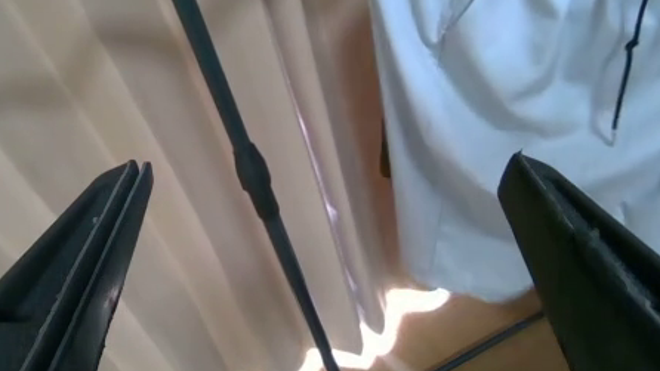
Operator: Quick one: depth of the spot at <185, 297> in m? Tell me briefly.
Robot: 0.786 meters, roughly.
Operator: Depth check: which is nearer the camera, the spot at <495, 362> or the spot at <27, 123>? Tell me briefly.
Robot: Should be the spot at <27, 123>.
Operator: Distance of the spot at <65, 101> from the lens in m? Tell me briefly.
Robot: Maybe 0.541 meters.
